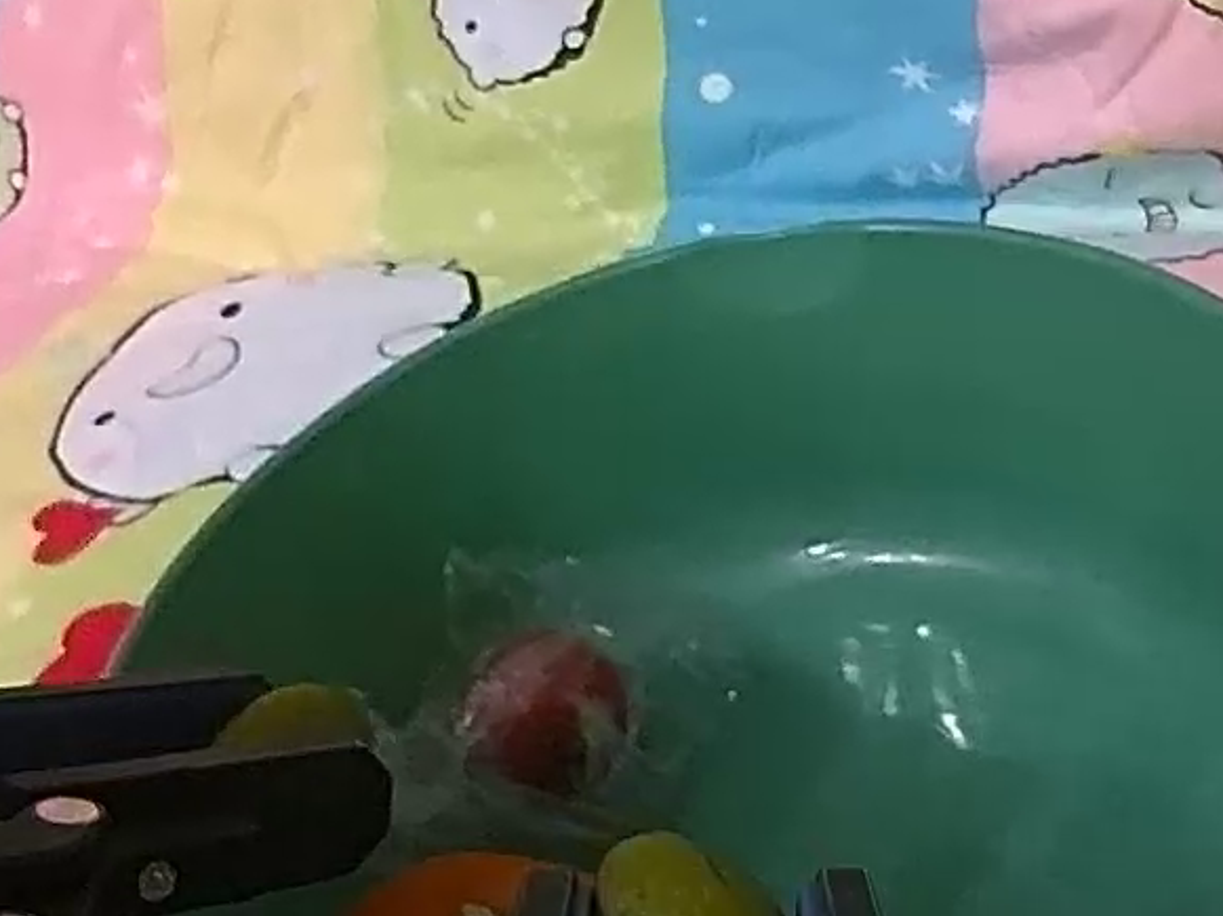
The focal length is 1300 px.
With the red fruit at (544,717) as the goal, is the required motion of the bowl at (988,565) to the left or to the right in the image? Answer: left
From the red fruit at (544,717), which vertical direction in the image leads to the bowl at (988,565)? Say up or down. Answer: up
Looking at this image, is the red fruit at (544,717) too wide for a gripper whose fingers open to 6 centimeters? Answer: Nope
